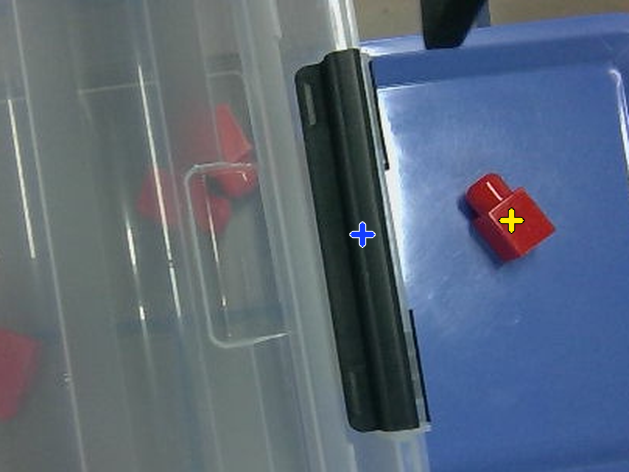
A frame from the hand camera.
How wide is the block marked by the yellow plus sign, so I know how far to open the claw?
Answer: Roughly 4.0cm.
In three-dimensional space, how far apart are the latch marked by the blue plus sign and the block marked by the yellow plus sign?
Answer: Roughly 19.5cm.
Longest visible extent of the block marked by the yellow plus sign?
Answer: Roughly 5.9cm.
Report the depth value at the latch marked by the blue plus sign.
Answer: Roughly 32.5cm.
